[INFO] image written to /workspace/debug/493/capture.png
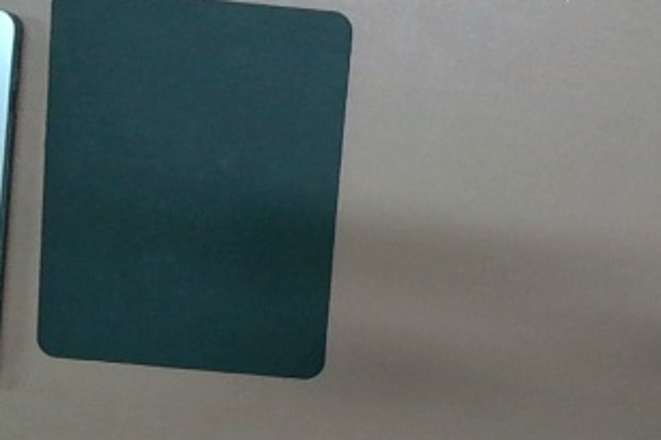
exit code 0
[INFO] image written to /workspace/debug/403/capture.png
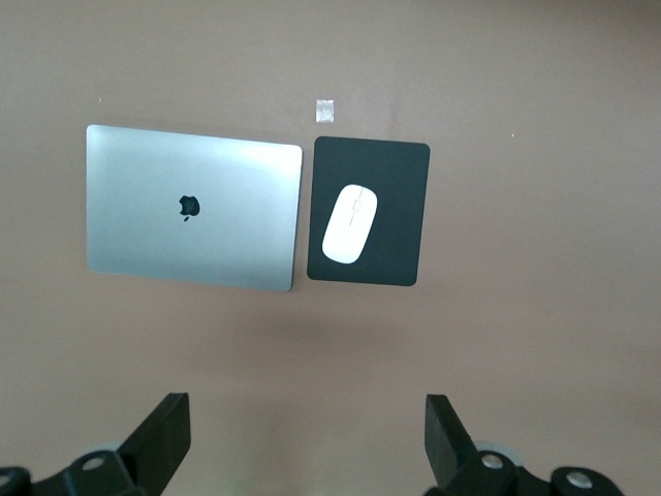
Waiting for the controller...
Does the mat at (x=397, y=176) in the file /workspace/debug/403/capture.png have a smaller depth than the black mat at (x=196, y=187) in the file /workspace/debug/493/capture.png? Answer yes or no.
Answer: No
